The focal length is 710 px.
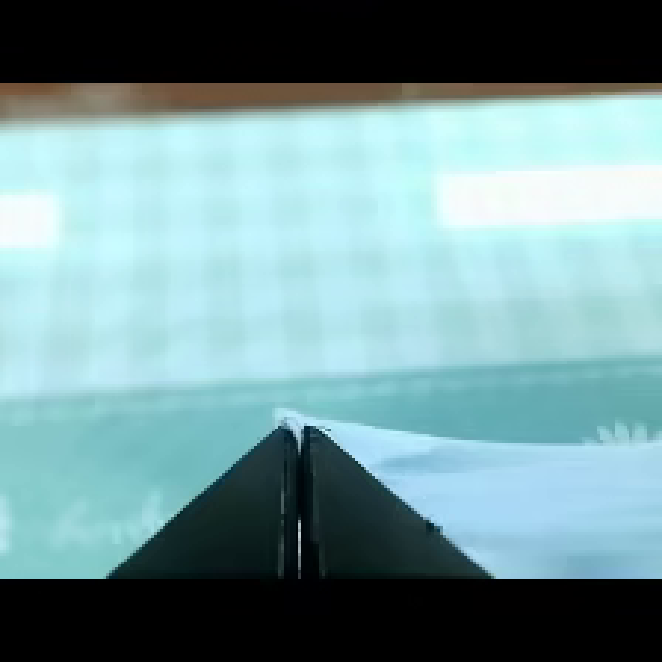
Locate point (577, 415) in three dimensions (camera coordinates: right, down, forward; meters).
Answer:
(0.261, 0.071, 0.688)

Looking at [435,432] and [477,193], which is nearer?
[435,432]

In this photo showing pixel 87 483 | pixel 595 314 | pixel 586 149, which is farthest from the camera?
pixel 586 149

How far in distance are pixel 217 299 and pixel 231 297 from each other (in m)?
0.016

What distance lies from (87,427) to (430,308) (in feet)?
1.182

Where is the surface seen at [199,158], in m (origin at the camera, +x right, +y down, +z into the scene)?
(-0.126, -0.214, 0.823)

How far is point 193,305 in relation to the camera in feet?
2.391

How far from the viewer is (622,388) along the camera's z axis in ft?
2.309

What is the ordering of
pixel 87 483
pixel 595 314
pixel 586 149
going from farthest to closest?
pixel 586 149
pixel 595 314
pixel 87 483

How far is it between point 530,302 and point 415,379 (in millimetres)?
158

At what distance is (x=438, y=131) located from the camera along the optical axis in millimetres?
859

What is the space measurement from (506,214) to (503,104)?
0.172 m

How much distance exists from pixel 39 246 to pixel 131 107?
0.704 ft

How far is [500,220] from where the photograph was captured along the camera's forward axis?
79.8 cm

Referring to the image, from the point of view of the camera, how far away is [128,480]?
0.643 meters

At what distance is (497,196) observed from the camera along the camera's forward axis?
0.815m

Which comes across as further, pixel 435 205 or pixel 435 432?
pixel 435 205

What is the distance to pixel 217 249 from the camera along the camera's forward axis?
2.508 ft

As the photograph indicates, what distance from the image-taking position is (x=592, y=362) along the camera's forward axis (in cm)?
71.7

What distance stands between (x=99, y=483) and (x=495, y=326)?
417 millimetres

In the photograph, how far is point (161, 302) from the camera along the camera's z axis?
730 millimetres

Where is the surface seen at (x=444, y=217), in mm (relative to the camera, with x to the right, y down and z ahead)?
(153, -140, 797)
